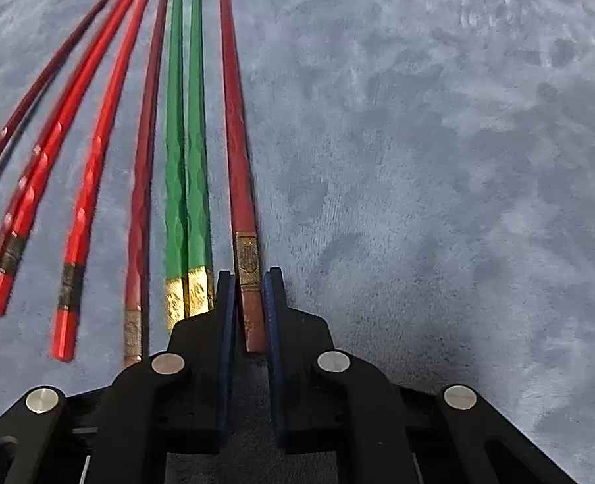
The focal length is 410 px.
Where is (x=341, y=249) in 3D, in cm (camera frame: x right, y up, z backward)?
(1.5, -0.3, -14.4)

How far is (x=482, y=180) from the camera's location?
0.147m

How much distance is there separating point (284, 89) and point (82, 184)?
98 mm

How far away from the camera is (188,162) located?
159mm

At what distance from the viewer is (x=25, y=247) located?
15.6 cm

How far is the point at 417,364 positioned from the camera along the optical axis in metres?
0.128

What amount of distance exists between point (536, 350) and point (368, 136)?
4.14 inches

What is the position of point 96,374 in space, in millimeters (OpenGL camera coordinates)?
(-73, -52, -135)

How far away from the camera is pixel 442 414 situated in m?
0.070

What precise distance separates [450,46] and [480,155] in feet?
0.203

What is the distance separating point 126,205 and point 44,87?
0.107m

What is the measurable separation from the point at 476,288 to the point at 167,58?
0.177m

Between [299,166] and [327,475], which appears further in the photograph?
[299,166]

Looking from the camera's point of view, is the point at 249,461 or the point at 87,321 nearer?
the point at 249,461

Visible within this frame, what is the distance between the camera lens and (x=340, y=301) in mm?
138

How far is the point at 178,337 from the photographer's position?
0.093 meters

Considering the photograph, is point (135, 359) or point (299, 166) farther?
point (299, 166)

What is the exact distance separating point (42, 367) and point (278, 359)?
0.112 m

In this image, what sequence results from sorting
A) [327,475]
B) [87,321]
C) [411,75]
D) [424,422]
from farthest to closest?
[411,75] > [87,321] > [327,475] > [424,422]

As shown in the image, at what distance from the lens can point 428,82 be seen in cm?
16.4

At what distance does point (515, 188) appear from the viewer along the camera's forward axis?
0.144m

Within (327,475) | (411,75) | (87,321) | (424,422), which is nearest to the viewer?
(424,422)

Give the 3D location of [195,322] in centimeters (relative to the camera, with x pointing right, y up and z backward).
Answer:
(-2.5, -2.1, -9.8)
